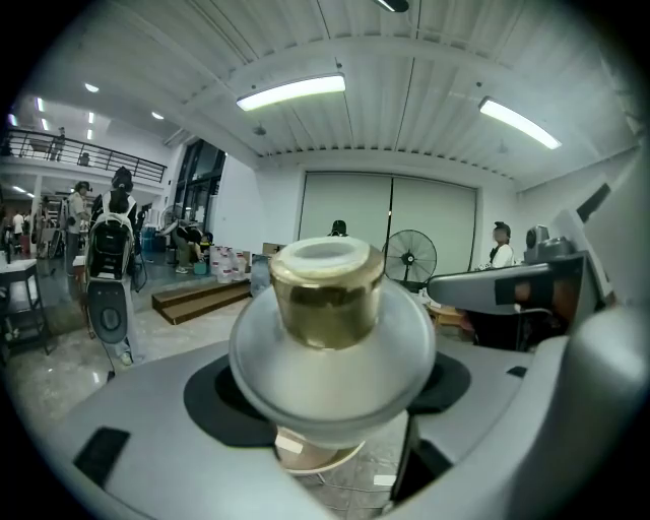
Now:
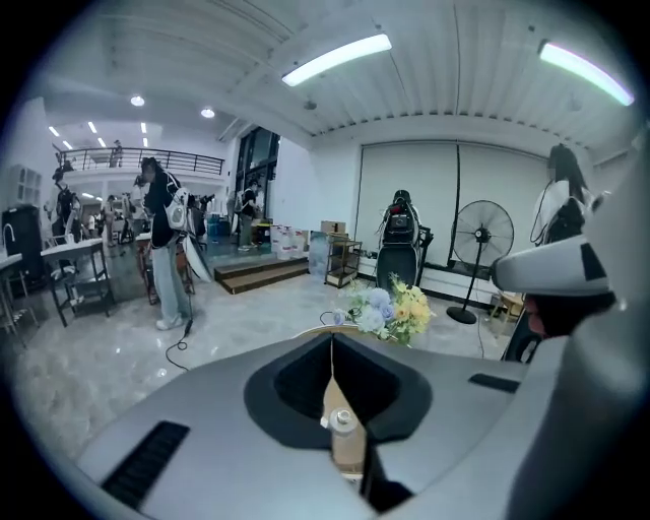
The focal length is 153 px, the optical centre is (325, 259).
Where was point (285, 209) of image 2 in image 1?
[226, 228]
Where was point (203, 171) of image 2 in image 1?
[143, 177]
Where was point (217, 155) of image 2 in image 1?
[160, 161]
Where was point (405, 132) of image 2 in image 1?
[347, 163]
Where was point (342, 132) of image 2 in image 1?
[289, 157]
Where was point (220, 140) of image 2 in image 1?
[166, 145]
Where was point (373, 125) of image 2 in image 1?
[318, 154]
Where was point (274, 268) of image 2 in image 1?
[215, 293]
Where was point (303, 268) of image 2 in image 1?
[244, 292]
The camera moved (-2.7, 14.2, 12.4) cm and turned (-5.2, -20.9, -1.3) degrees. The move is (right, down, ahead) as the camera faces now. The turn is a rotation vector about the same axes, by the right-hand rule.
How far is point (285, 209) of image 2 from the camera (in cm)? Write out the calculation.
Match in image 1: (226, 228)
Lens distortion: too large to triangulate
Estimated depth ≈ 365.4 cm
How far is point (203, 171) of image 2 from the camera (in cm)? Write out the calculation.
Match in image 1: (143, 177)
Lens distortion: too large to triangulate
Estimated depth ≈ 507.9 cm
